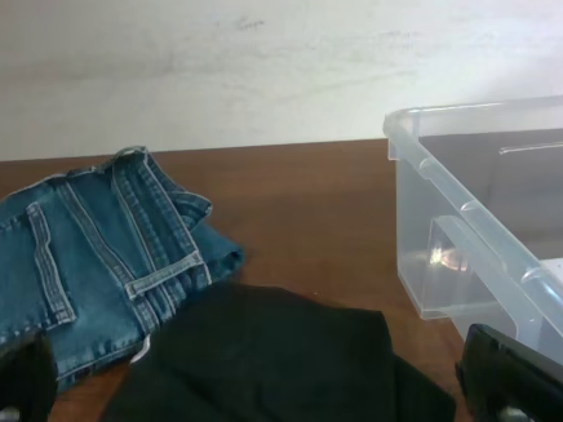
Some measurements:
(1) How far from the tips of my gripper is the black garment at column 274, row 363?
a) 3.8 inches
b) 6.6 inches
Solution: b)
